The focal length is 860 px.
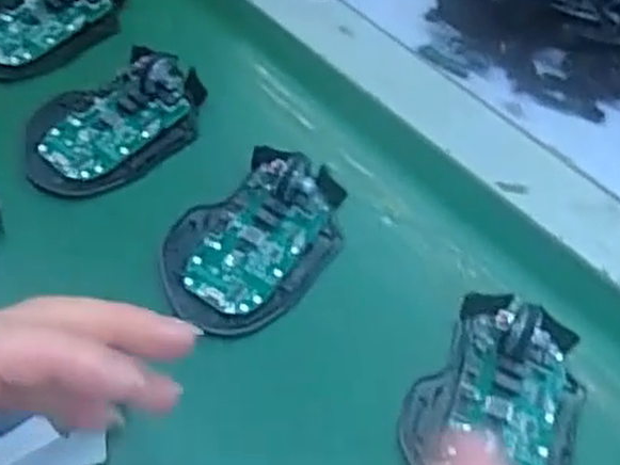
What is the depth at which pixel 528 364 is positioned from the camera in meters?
0.437

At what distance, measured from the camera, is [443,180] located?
0.515 metres

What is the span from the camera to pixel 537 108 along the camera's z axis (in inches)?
22.17

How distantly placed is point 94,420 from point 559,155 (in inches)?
13.19

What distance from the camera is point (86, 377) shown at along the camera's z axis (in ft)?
0.832

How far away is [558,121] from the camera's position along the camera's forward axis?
1.827 ft

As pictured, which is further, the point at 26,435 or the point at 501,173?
the point at 501,173

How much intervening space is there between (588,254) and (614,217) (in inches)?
1.33

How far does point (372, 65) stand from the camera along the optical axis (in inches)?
22.08

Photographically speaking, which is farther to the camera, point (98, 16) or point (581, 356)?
point (98, 16)

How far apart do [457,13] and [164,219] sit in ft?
0.845

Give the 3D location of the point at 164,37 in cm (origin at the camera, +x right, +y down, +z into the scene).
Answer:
(-9.2, -12.4, 52.9)

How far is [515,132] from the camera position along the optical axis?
0.545 metres

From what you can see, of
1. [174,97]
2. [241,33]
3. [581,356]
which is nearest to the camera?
[581,356]

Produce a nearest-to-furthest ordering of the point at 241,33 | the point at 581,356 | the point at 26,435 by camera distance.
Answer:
the point at 26,435, the point at 581,356, the point at 241,33

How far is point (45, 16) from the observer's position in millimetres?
532

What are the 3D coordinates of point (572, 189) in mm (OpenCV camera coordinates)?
(152, -27, 523)

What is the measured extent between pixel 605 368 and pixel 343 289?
5.25 inches

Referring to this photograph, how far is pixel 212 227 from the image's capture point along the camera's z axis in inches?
18.12

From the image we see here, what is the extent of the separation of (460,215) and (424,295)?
60 mm

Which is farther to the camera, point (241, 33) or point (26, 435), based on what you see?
point (241, 33)

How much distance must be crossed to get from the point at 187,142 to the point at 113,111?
1.87 inches

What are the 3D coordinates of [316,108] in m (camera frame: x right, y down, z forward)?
(0.003, -0.078, 0.535)
